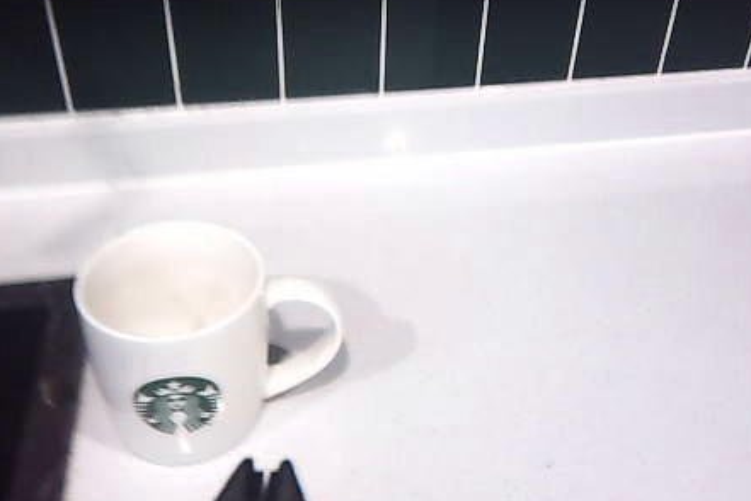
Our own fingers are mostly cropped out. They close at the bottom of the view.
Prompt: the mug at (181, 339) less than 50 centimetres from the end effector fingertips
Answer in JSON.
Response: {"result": true}

